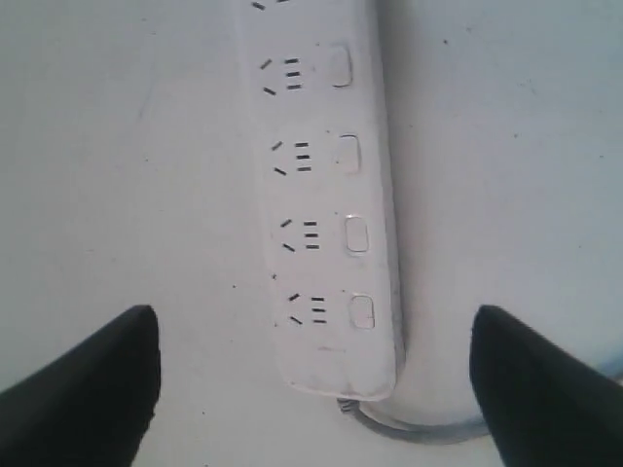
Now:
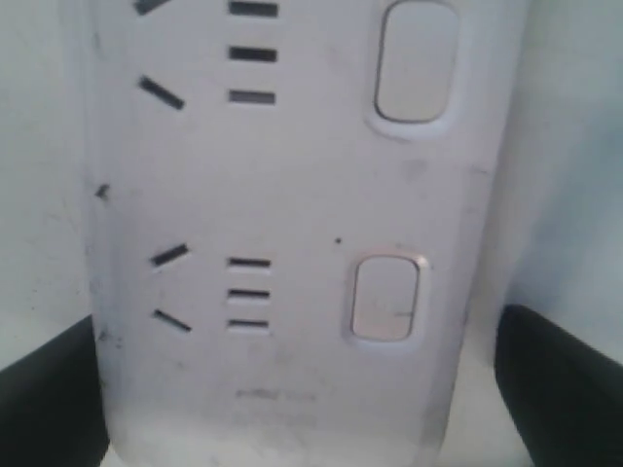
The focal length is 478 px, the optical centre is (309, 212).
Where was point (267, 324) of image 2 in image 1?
[325, 321]
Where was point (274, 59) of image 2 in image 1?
[318, 236]
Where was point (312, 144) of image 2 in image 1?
[332, 260]
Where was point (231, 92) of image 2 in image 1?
[308, 246]
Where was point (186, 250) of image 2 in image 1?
[298, 295]
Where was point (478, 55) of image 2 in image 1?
[375, 232]
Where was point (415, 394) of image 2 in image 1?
[380, 350]
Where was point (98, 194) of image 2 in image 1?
[273, 277]
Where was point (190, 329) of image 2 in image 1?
[301, 323]
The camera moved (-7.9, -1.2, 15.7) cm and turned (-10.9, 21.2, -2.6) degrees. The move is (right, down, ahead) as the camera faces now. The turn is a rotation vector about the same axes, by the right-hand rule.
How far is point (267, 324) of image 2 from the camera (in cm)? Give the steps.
Same point in image 1: (325, 321)
Lens distortion: small
Corrected for the turn = (325, 321) rotated by (10.9, -21.2, 2.6) degrees = (140, 227)
Parallax in x = 140 - 267 = -127 px
Pixels from centre = 140 - 309 = -169 px
Depth = (focal length × move right - pixels from centre × move ahead) / parallax = (478 × (-7.9) - (-169) × 15.7) / (-127) = (-3776.2 - (-2653.3)) / (-127) = -1122.9 / (-127) = 8.8 cm
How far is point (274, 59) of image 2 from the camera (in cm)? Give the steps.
Same point in image 1: (318, 236)
Lens distortion: small
Corrected for the turn = (318, 236) rotated by (10.9, -21.2, 2.6) degrees = (134, 138)
Parallax in x = 134 - 274 = -140 px
Pixels from centre = 134 - 309 = -175 px
Depth = (focal length × move right - pixels from centre × move ahead) / parallax = (478 × (-7.9) - (-175) × 15.7) / (-140) = (-3776.2 - (-2747.5)) / (-140) = -1028.7 / (-140) = 7.3 cm
